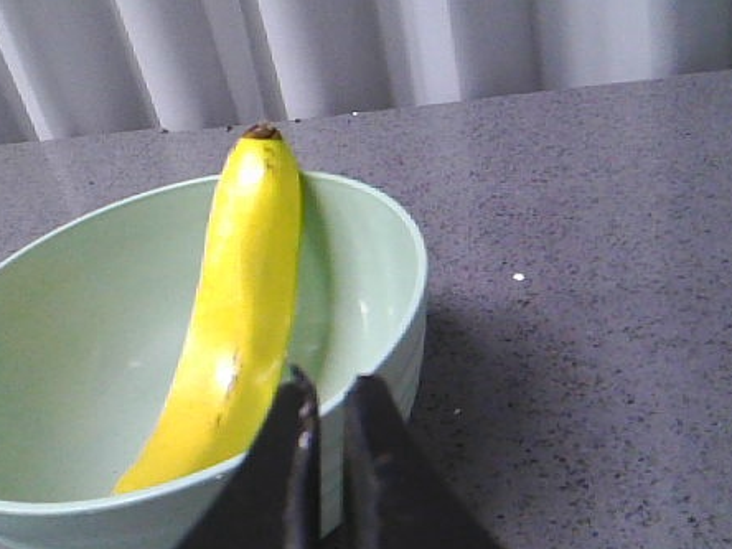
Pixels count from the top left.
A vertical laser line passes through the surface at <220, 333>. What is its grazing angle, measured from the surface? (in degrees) 47°
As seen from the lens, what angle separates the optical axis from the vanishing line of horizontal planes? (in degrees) 33°
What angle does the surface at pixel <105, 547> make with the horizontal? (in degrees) 77°
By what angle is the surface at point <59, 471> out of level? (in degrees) 47°
